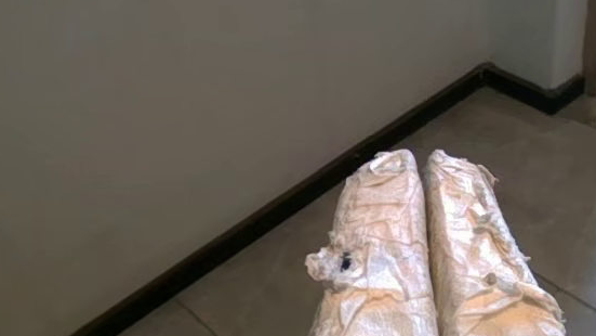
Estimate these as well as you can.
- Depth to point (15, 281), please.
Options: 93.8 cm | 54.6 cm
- 93.8 cm
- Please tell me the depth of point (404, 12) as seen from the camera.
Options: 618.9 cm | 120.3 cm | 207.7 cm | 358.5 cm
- 120.3 cm
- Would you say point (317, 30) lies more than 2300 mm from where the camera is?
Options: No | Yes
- No
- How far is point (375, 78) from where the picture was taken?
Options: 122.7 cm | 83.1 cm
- 122.7 cm
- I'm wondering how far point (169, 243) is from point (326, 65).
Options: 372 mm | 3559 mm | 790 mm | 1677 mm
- 372 mm
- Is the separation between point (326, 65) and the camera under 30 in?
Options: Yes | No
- No
